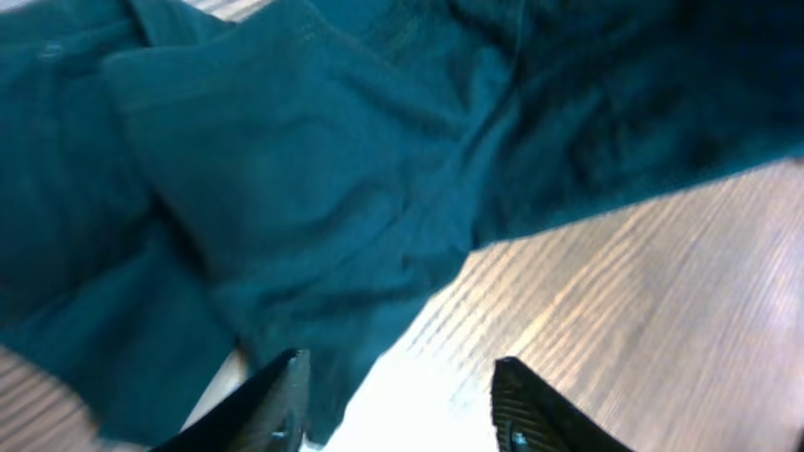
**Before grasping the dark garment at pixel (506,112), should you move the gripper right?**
Yes

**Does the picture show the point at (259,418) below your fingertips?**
Yes.

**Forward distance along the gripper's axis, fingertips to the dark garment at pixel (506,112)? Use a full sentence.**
The approach-axis offset between the TCP and the dark garment at pixel (506,112) is 11.9 cm.

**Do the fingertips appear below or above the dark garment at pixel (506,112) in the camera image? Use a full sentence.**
The fingertips appear below the dark garment at pixel (506,112) in the camera image.

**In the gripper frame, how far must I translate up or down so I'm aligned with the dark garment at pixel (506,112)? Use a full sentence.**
In the eye-in-hand camera, the up/down gap between the gripper's aim and the dark garment at pixel (506,112) is 3.7 cm up.

